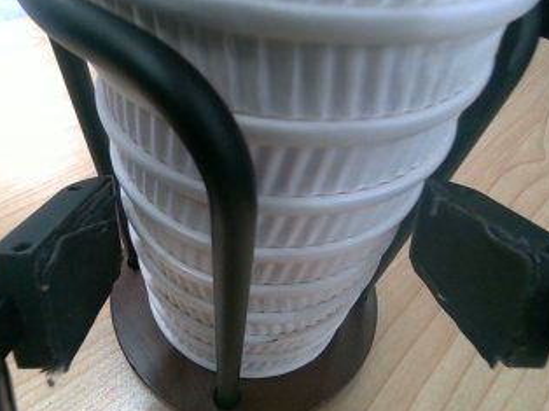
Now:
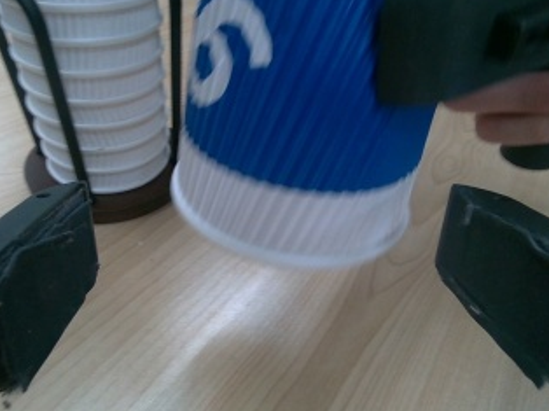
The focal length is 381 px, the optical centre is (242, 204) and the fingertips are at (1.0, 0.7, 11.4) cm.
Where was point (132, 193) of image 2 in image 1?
[296, 376]
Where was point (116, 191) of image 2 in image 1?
[271, 375]
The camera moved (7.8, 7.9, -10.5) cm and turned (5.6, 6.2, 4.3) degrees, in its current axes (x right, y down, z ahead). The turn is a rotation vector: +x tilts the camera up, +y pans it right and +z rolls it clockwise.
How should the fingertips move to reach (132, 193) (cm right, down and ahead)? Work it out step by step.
In image 1: (296, 376)
Lens distortion: small
With the camera's turn undone = (296, 376) rotated by (-5.6, -6.2, -4.3) degrees = (271, 417)
Shift in y = 417 − 193 = 224 px
Pixels from centre = 417 − 204 = 213 px
Depth = (focal length × move down − pixels from centre × move ahead) ÷ shift = (381 × 7.9 − 213 × (-10.5)) ÷ 224 = (3009.9 − (-2236.5)) ÷ 224 = 5246.4 ÷ 224 = 23.4 cm
Right of the camera = (x − centre x) × depth ÷ focal length = (132 − 242) × 23.4 ÷ 381 = -6.8 cm
Down from the camera = (y − centre y) × depth ÷ focal length = (193 − 204) × 23.4 ÷ 381 = -0.7 cm
From the fingertips = (right, down, depth) − fingertips = (-6.8, -0.7, 23.4) − (1.0, 0.7, 11.4) = (-7.8, -1.4, 12.0) cm
Would the fingertips close on that exact spot? no
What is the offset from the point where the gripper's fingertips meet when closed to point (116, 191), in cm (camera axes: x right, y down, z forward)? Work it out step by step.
In image 1: (271, 375)
Lens distortion: small
With the camera's turn undone = (271, 375) rotated by (-5.6, -6.2, -4.3) degrees = (245, 420)
Shift in y = 420 − 191 = 229 px
Pixels from centre = 420 − 204 = 216 px
Depth = (focal length × move down − pixels from centre × move ahead) ÷ shift = (381 × 7.9 − 216 × (-10.5)) ÷ 229 = (3009.9 − (-2268)) ÷ 229 = 5277.9 ÷ 229 = 23.0 cm
Right of the camera = (x − centre x) × depth ÷ focal length = (116 − 242) × 23.0 ÷ 381 = -7.6 cm
Down from the camera = (y − centre y) × depth ÷ focal length = (191 − 204) × 23.0 ÷ 381 = -0.8 cm
From the fingertips = (right, down, depth) − fingertips = (-7.6, -0.8, 23.0) − (1.0, 0.7, 11.4) = (-8.6, -1.5, 11.6) cm
Would the fingertips close on that exact spot? no
